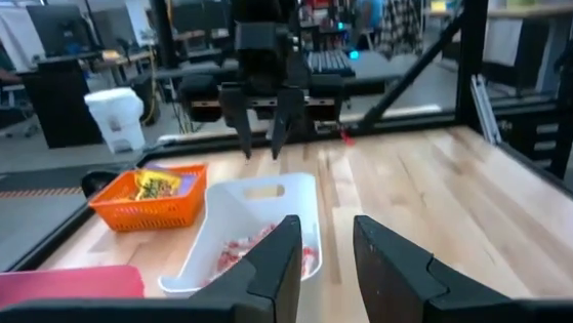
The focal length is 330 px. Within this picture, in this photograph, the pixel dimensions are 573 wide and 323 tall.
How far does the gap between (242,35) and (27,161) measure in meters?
4.32

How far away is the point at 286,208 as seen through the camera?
44.0cm

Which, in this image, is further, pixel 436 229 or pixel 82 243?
pixel 82 243

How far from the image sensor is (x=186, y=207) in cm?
47.6

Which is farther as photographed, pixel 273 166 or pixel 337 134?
pixel 337 134

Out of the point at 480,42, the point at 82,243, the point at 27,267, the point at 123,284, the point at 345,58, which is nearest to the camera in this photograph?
the point at 123,284

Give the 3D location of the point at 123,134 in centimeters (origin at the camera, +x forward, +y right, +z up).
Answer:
(358.0, -172.8, 28.1)

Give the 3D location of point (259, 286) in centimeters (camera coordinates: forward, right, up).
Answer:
(6.1, -0.5, -2.3)

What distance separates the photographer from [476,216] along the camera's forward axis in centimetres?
41.9

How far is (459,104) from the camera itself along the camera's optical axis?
0.70 metres

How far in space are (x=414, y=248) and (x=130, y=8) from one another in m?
5.57

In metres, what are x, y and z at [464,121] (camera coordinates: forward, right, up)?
(0.711, 0.390, 0.087)

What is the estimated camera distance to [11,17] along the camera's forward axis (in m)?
4.11

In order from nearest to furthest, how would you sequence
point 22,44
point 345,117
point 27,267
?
point 27,267 → point 345,117 → point 22,44

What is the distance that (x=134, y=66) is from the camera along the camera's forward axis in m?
4.59

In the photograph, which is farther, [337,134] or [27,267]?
[337,134]

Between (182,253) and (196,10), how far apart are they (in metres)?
4.41

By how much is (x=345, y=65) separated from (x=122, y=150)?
3215 mm

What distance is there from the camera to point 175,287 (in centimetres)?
29.4

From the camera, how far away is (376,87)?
1020 mm

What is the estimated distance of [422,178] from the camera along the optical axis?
53.0cm

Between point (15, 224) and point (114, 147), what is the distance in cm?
133.5

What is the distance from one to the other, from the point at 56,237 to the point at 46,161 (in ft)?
12.51
